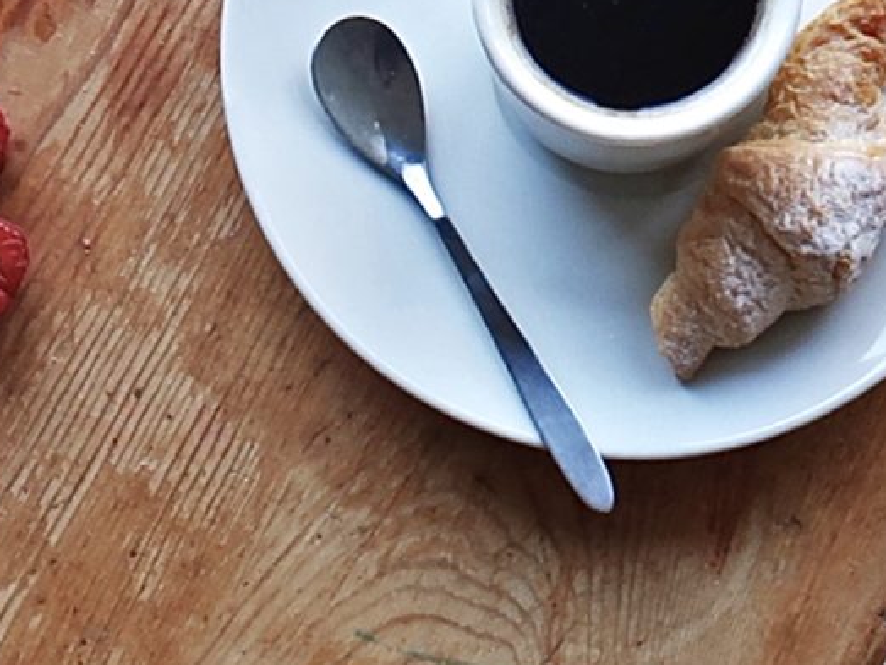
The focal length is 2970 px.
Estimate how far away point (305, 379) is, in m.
0.604
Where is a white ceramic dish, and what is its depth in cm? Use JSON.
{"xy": [513, 195], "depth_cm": 58.6}
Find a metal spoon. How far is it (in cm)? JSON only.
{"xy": [399, 154], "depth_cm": 58.4}
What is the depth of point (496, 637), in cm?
59.8
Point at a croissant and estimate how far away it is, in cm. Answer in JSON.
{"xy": [793, 192], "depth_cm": 55.8}
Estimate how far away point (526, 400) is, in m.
0.575
